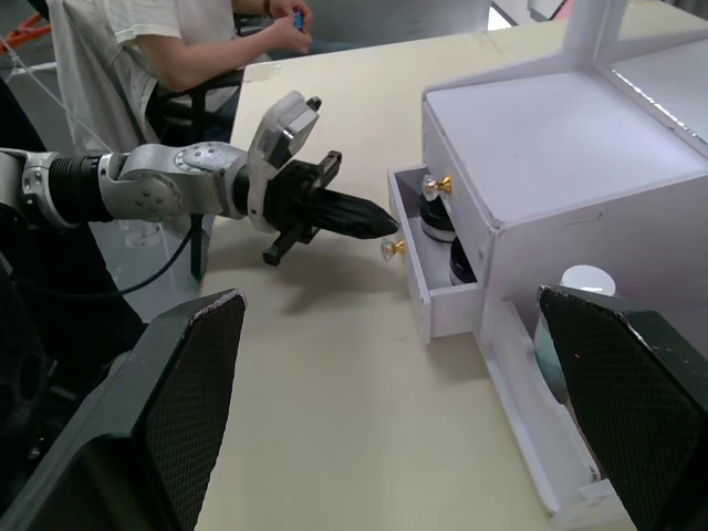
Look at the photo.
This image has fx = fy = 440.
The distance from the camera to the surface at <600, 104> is 287 mm.
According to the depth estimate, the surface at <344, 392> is 299 mm from the camera.
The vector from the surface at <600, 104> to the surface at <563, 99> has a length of 24 mm.
